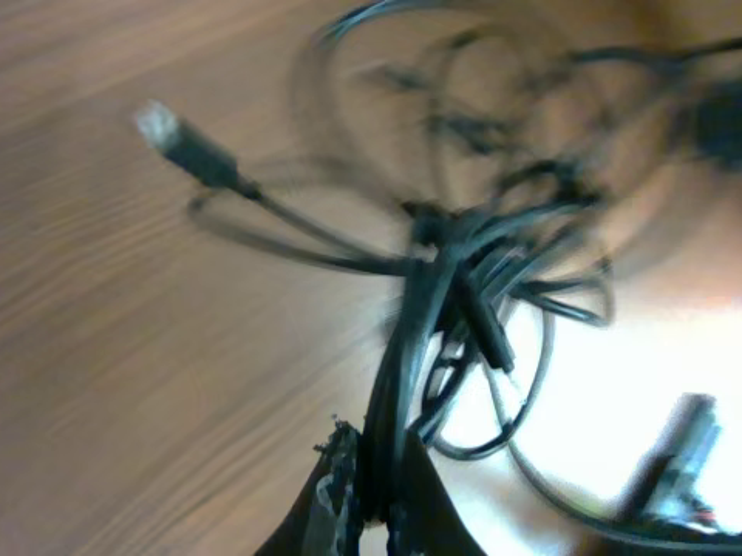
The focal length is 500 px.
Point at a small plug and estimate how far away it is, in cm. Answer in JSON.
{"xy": [173, 138], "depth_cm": 35.5}
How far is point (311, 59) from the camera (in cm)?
41.6
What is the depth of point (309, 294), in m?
0.388
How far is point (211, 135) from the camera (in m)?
0.368
